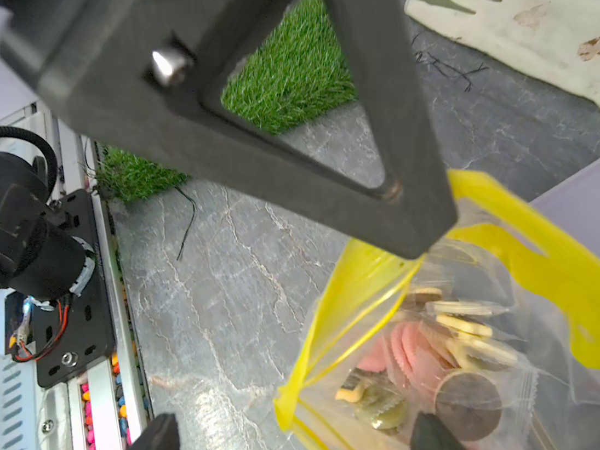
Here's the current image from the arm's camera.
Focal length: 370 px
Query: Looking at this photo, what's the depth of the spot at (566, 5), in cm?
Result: 40.5
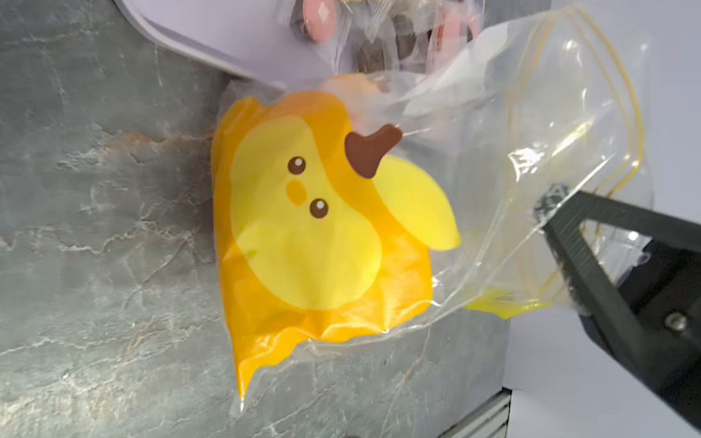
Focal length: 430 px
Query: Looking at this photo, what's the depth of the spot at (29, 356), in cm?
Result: 15.3
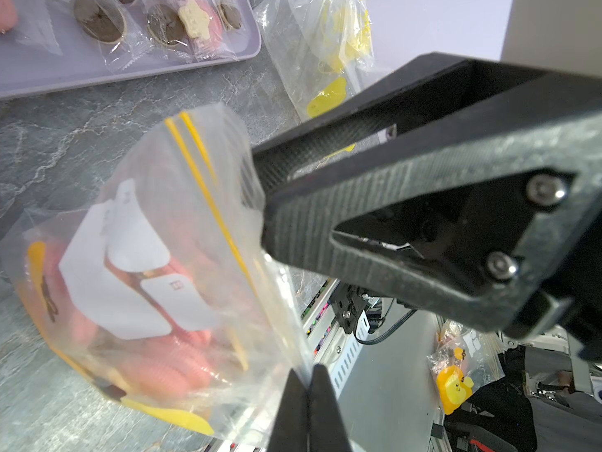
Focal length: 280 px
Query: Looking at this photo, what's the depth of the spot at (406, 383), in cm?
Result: 58.8
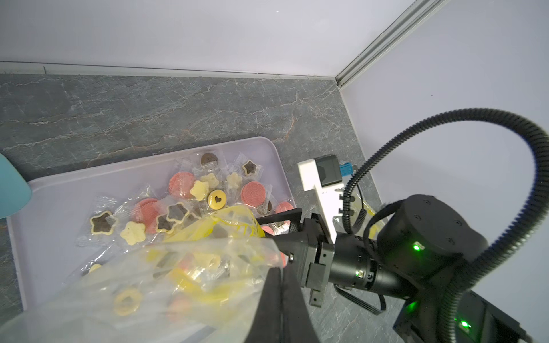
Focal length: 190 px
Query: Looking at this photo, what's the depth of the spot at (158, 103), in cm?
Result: 34.5
